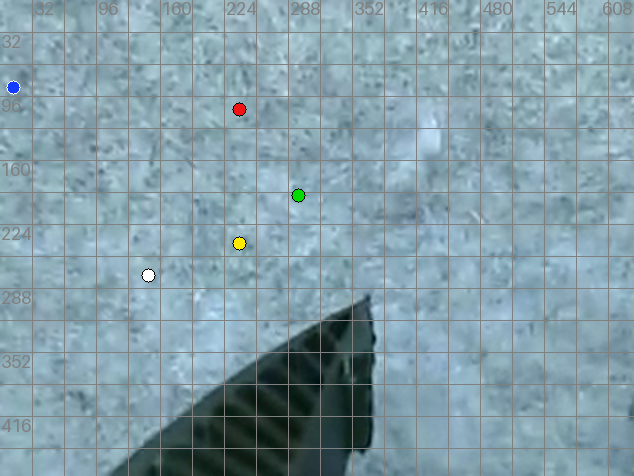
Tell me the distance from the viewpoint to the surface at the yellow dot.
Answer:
around 14.7 cm
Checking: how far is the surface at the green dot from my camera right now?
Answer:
around 14.3 cm
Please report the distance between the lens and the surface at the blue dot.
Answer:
around 15.4 cm
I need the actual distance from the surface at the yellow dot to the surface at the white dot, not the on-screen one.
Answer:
around 1.6 cm
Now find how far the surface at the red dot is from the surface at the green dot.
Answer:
around 1.6 cm
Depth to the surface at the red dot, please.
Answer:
around 14.4 cm
